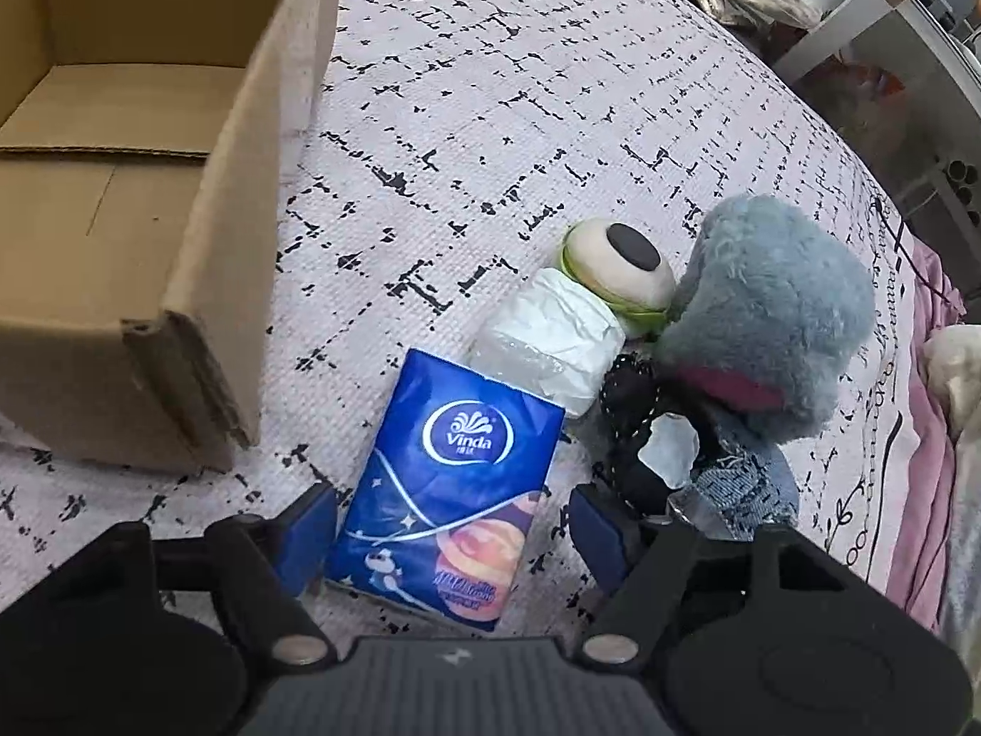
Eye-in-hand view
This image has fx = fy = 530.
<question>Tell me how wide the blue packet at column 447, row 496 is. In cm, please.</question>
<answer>4.6 cm.</answer>
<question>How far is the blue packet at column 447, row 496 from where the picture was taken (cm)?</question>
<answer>13.7 cm.</answer>
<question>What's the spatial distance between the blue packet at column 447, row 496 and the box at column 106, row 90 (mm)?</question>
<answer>233 mm.</answer>
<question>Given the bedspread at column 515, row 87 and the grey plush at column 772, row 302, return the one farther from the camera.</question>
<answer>The bedspread.</answer>
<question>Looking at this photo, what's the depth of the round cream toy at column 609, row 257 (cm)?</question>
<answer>18.3 cm.</answer>
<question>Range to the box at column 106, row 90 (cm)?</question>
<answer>18.1 cm.</answer>
